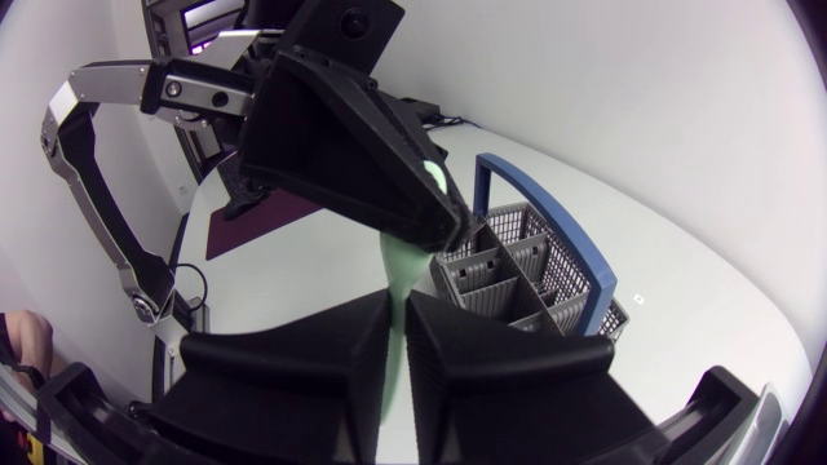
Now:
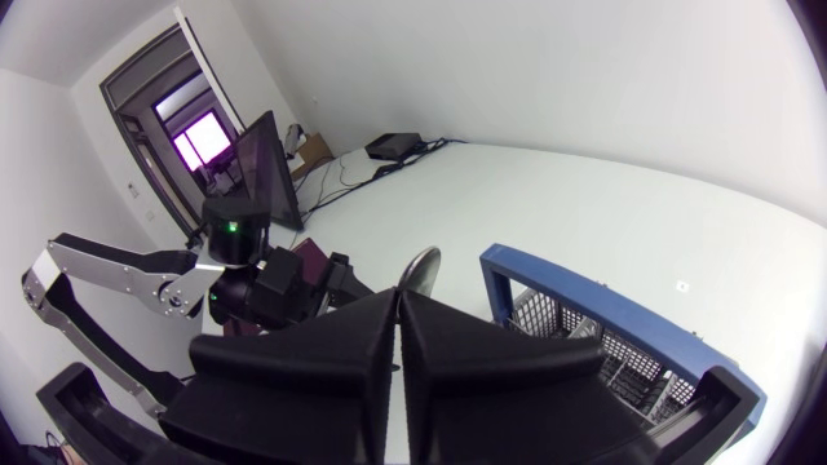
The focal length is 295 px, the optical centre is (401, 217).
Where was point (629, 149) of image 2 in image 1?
[623, 178]
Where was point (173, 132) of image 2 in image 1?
[194, 41]
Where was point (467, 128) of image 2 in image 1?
[483, 114]
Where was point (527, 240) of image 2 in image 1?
hidden
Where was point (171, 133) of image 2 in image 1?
[191, 42]
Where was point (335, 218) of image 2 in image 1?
hidden
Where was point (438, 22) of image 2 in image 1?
[492, 15]
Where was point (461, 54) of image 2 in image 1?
[503, 49]
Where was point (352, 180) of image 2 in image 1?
hidden
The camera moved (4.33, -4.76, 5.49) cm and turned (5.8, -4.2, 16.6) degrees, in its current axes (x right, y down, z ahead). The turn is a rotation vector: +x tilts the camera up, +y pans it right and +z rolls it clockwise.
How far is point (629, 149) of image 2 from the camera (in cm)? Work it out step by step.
Match in image 1: (623, 178)
Lens distortion: too large to triangulate
Depth by eye ≈ 46.0 cm
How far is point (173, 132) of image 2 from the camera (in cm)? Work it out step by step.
Match in image 1: (194, 41)
Lens distortion: too large to triangulate
Depth by eye ≈ 322.1 cm
